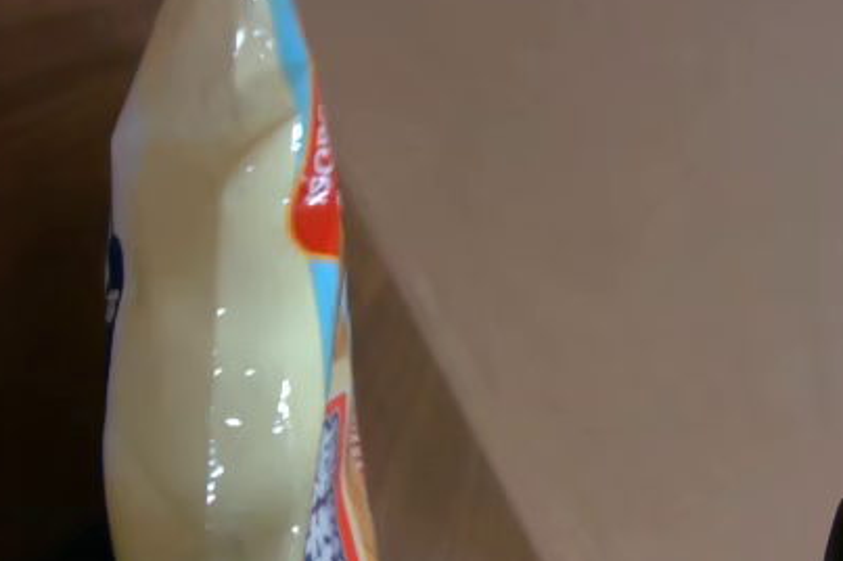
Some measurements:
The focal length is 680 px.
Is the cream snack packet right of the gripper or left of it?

left

